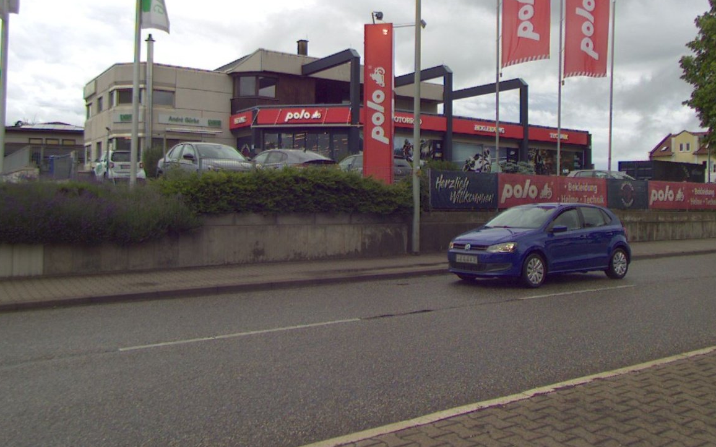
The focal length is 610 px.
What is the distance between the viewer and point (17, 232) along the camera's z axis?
9995 millimetres

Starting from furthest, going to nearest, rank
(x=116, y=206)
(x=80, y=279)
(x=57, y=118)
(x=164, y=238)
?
1. (x=57, y=118)
2. (x=164, y=238)
3. (x=116, y=206)
4. (x=80, y=279)

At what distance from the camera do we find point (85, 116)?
40363 mm

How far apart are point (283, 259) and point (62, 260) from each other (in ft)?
14.7

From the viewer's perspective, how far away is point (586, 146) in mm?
46969

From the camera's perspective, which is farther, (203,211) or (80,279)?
(203,211)

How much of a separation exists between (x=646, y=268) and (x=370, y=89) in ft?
24.7

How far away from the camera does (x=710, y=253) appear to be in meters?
17.5

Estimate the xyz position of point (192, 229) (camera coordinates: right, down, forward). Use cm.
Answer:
(-332, 10, 1196)

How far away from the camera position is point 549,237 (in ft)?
36.3

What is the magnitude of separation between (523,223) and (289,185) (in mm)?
4957

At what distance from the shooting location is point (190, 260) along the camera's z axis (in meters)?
12.1

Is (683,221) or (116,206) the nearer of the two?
(116,206)

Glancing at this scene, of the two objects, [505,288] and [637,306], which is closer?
[637,306]

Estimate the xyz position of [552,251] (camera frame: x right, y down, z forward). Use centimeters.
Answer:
(340, 47, 1105)

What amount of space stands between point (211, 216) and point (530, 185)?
10.0 meters

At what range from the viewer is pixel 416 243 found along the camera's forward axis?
1556cm

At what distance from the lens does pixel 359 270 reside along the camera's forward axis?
11825mm

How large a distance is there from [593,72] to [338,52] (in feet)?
58.5

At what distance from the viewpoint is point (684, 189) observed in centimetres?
2350

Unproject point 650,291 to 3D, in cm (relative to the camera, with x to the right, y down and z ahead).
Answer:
(442, 98, 974)

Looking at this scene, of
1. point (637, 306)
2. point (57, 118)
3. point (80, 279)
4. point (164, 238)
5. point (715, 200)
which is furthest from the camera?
point (57, 118)

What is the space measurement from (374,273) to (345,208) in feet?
8.90
